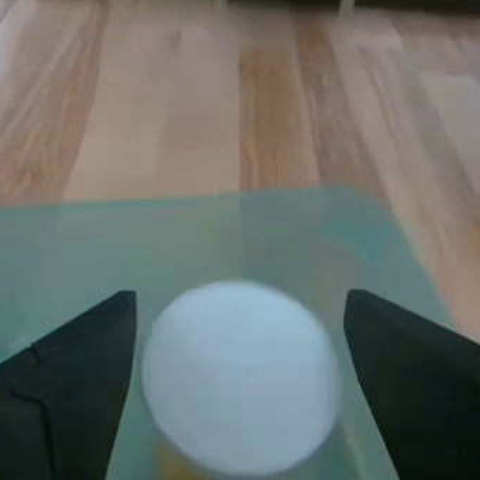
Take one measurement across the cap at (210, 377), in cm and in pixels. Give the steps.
Actual span: about 4.1 cm
Opposite edges: (141, 377), (337, 377)
Span in the image = 337 - 141 = 196 px
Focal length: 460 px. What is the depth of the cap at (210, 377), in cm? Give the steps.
Distance from the camera = focal length * actual span / span in the image = 460 * 4.1 / 196 = 9.6 cm
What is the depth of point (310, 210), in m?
0.231
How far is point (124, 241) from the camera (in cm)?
20.8
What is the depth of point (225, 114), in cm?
28.1
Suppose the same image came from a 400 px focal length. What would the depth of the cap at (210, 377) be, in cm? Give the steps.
Distance from the camera = focal length * actual span / span in the image = 400 * 4.1 / 196 = 8.4 cm
